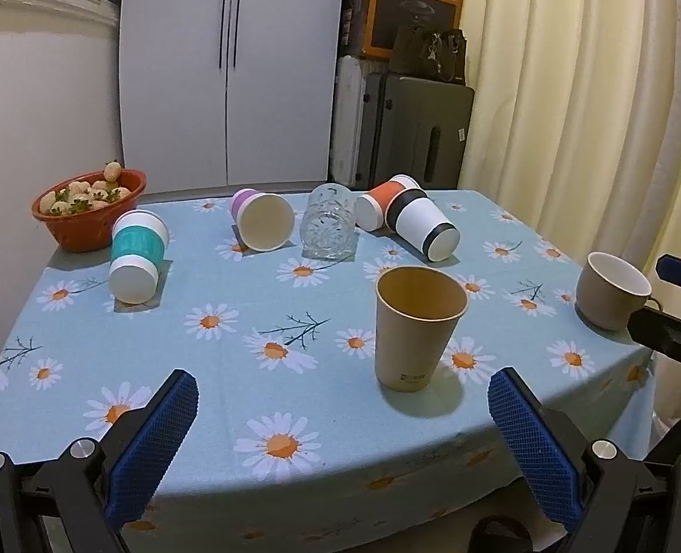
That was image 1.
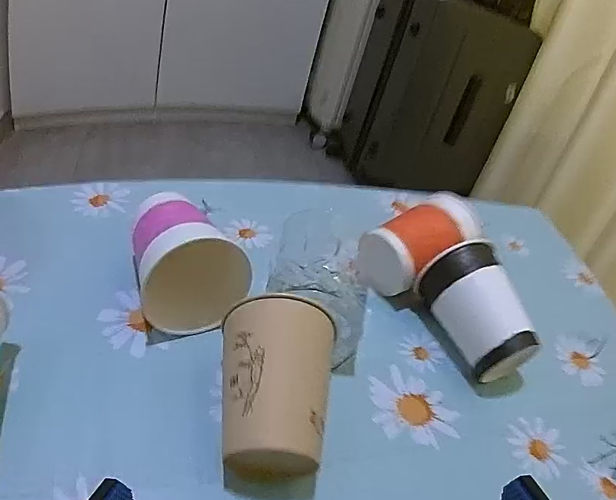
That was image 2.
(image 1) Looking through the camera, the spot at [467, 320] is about 0.381 m away.
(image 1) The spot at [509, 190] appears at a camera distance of 1.223 m.
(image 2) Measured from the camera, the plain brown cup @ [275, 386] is 0.221 m away.
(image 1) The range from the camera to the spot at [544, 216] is 1.092 m.
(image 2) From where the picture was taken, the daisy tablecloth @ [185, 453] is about 0.237 m away.
